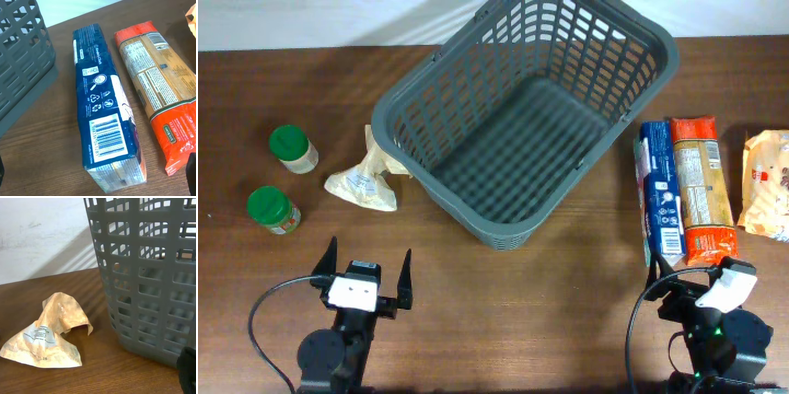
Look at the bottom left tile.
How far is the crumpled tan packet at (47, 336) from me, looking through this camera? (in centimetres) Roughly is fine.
28 centimetres

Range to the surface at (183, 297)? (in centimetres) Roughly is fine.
38 centimetres

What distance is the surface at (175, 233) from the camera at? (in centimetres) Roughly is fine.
15 centimetres

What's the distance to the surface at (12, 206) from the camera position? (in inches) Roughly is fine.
19 inches

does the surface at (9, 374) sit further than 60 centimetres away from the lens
no

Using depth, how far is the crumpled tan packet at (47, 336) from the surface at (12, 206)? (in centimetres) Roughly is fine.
40 centimetres

